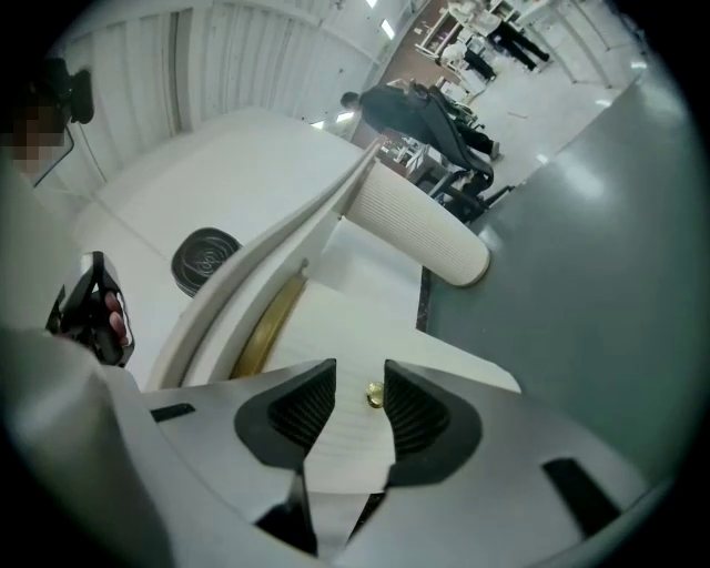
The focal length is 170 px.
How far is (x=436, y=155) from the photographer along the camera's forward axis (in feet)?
4.079

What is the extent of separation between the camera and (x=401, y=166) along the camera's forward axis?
5.326 ft

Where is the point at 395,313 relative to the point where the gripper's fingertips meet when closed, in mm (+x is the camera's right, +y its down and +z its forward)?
(216, 124, 800)

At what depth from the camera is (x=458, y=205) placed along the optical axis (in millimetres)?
976

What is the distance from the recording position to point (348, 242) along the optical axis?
38.77 inches

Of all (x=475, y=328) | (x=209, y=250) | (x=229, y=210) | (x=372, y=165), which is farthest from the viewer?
(x=229, y=210)

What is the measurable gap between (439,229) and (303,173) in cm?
102.3

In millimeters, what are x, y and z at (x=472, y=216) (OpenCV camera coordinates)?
(888, -504, 1107)

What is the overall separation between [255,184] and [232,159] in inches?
14.81

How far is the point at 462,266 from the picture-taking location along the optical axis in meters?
0.706

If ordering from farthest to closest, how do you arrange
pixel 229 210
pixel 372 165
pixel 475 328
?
pixel 229 210 → pixel 475 328 → pixel 372 165

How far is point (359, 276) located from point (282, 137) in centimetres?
151.6

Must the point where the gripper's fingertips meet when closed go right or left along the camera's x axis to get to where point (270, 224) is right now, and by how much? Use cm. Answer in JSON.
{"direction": "left", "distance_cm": 45.4}

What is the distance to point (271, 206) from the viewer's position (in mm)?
841

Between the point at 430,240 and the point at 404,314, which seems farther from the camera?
the point at 404,314

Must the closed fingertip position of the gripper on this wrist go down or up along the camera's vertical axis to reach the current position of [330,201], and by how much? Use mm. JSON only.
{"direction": "up", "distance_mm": 204}

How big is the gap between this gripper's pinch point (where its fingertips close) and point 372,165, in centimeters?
67.7

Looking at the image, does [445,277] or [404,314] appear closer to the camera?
[445,277]

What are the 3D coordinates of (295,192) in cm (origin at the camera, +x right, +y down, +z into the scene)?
(-39.7, -56.8, 95.6)

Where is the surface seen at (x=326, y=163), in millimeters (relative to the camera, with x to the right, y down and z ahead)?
(-262, -992, 1222)

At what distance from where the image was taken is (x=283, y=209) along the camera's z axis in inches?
34.18

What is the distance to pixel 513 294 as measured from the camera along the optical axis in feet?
1.701

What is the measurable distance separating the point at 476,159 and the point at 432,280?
87.5cm

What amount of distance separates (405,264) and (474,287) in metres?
0.475

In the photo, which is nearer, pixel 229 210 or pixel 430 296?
pixel 229 210

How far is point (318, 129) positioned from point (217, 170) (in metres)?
1.326

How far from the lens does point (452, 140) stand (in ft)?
2.484
